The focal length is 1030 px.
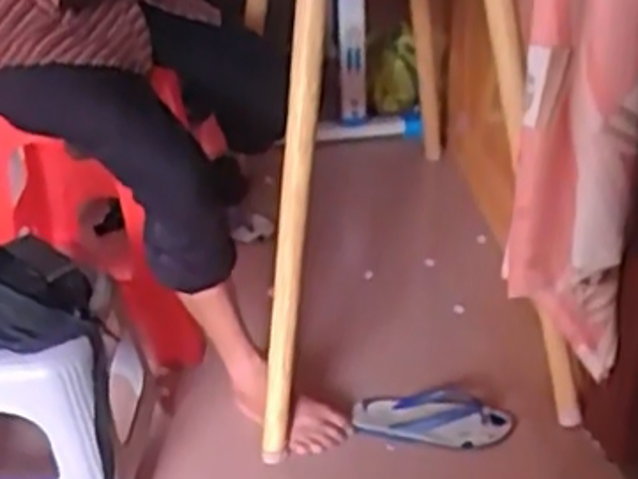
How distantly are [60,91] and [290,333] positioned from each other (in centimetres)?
46.9

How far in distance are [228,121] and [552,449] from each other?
2.573ft

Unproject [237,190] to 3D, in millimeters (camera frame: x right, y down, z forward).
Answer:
(-158, -95, 2012)

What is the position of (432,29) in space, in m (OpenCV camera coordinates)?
(0.236, -0.438, 2.198)

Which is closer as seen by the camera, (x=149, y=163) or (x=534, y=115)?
(x=534, y=115)

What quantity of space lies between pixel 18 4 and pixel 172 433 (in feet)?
2.222

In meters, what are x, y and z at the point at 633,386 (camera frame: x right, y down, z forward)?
(0.442, 0.206, 1.447)

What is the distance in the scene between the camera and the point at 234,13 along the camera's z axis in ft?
5.232

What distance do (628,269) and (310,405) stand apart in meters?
0.522

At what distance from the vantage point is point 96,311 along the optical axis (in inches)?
53.15

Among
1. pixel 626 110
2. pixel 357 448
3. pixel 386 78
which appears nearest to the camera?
pixel 626 110

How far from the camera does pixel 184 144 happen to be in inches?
57.24

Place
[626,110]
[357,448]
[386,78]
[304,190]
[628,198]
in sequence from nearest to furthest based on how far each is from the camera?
[626,110]
[628,198]
[304,190]
[357,448]
[386,78]

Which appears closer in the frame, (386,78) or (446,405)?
(446,405)

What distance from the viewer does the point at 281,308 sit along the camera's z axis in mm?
1484

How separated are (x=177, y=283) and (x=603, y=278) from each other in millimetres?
567

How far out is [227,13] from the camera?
5.224 ft

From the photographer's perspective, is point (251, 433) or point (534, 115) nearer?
point (534, 115)

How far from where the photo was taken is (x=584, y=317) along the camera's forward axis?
4.632 feet

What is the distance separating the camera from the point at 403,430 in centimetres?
156.6

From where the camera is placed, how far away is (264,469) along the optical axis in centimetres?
156.4

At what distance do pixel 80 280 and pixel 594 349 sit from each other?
707 millimetres

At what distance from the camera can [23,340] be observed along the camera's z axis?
1259 mm
